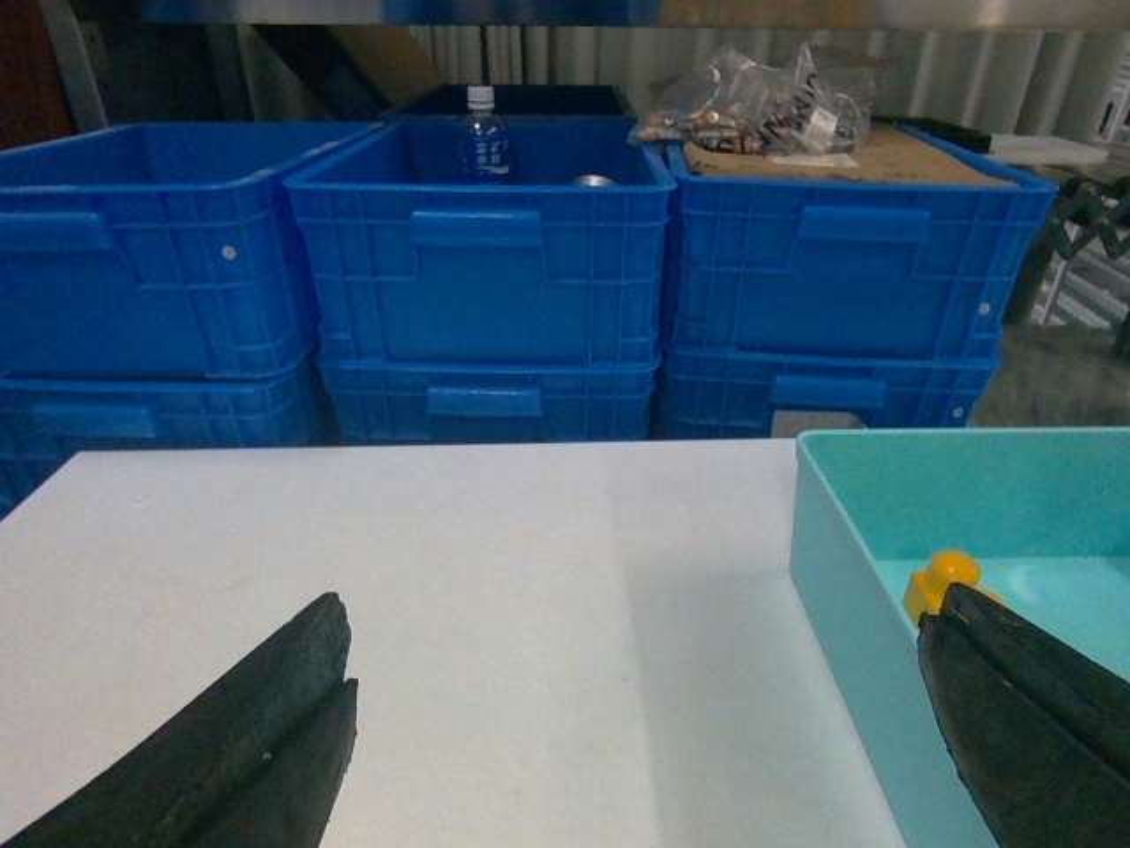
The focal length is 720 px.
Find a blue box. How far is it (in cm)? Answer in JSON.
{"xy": [436, 269], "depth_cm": 59.8}
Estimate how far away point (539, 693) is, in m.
0.393
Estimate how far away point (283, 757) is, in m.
0.081
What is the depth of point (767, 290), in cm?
64.5
